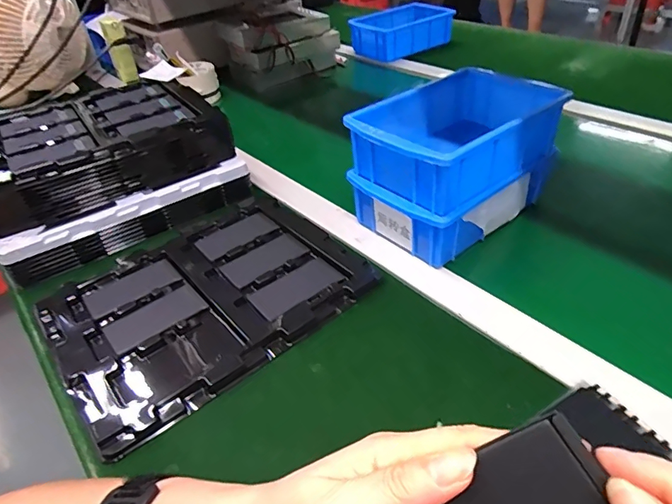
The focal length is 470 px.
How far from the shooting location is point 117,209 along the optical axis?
0.53m

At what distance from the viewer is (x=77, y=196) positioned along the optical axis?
0.51 m

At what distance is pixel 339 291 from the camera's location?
0.45 meters

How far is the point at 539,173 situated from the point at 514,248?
4.26 inches

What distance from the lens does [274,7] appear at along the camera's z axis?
1031mm

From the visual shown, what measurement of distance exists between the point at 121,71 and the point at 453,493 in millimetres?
1111

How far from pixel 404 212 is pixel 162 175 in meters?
0.29

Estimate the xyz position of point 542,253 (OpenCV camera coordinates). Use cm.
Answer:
(25.2, 0.1, 57.1)

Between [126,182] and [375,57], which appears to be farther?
[375,57]

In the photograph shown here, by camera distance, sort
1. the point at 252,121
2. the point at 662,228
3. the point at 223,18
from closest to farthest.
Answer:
the point at 662,228 < the point at 252,121 < the point at 223,18

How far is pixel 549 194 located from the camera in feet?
1.85

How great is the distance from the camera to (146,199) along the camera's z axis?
21.22 inches

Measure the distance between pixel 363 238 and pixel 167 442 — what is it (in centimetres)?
28.3

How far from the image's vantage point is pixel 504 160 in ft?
1.48

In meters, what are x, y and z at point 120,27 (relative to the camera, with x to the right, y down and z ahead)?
(-0.425, -0.443, 0.926)

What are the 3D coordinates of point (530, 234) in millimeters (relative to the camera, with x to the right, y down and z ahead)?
(239, -21, 577)

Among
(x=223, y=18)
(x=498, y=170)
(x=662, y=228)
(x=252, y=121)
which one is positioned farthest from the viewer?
(x=223, y=18)

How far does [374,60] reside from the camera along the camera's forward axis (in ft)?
3.26

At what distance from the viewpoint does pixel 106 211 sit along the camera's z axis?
1.723 ft

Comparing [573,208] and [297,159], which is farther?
[297,159]

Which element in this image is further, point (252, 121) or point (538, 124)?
point (252, 121)

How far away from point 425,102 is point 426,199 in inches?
6.25

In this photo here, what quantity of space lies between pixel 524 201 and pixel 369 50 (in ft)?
2.05
